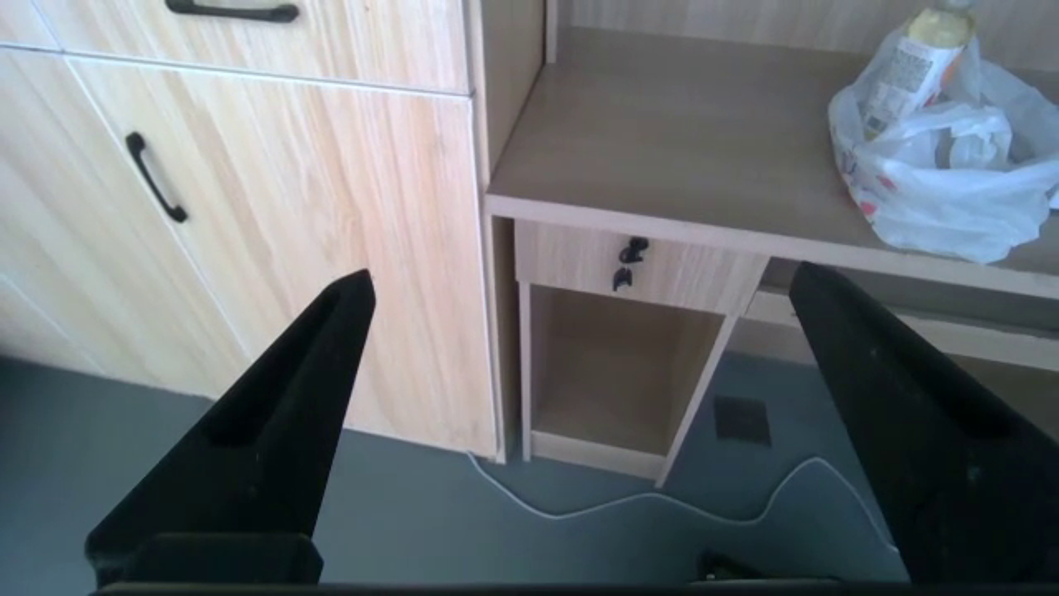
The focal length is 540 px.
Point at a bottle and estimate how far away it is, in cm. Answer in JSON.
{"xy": [914, 75], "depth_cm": 56.8}
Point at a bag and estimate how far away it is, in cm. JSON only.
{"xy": [950, 179], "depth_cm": 47.7}
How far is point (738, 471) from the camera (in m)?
1.010
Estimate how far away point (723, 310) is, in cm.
63.2
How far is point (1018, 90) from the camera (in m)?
0.584
